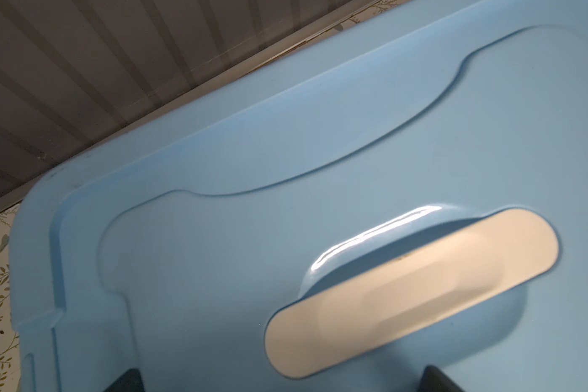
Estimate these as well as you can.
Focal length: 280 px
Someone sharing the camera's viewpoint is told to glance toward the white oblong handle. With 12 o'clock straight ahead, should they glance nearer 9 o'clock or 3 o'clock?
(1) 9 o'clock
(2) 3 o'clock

(2)

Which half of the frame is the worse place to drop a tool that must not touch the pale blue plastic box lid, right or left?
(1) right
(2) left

(1)

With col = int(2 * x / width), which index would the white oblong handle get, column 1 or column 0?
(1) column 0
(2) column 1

(2)

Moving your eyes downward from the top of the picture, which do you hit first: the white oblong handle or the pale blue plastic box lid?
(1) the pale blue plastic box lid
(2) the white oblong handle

(1)

